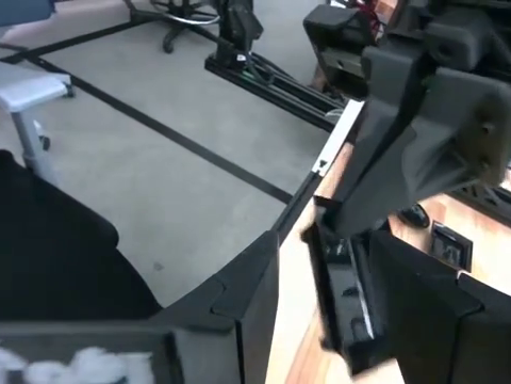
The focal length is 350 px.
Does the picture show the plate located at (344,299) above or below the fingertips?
below

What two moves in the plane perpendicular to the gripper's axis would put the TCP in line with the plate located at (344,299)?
0.5 cm right / 2.3 cm down

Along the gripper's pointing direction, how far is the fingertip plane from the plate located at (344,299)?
0.5 cm

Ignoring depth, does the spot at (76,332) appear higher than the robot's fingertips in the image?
no

